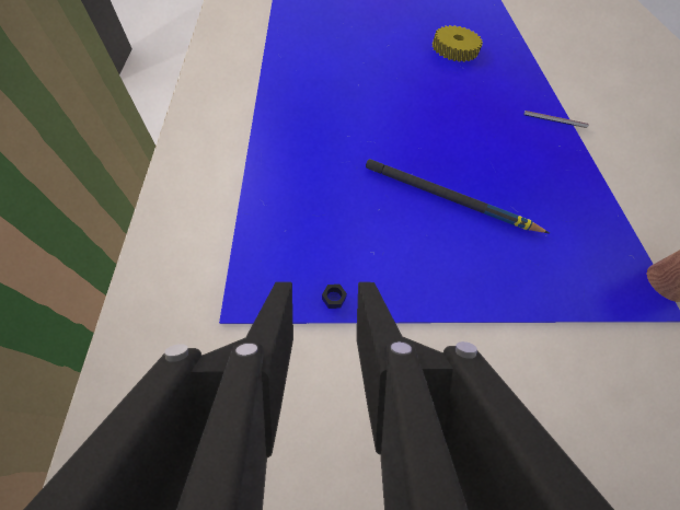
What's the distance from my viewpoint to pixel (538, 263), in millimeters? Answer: 224 millimeters
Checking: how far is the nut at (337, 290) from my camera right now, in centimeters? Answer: 20.0 centimeters
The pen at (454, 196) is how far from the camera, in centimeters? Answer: 24.1 centimeters
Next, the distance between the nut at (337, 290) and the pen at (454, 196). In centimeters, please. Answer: 11.5 centimeters
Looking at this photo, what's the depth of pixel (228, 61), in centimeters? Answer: 32.2 centimeters
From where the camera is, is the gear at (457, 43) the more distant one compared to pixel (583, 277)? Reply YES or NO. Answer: YES
